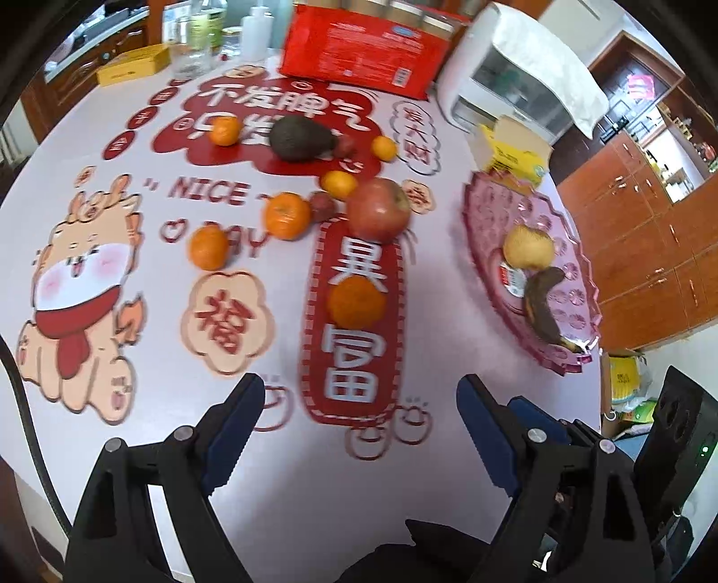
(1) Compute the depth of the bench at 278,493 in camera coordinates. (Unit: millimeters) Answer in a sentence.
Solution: That's 184 millimeters.
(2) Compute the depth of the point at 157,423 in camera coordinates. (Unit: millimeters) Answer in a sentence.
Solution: That's 171 millimeters.
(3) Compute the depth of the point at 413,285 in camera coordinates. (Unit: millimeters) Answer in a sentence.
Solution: That's 283 millimeters.
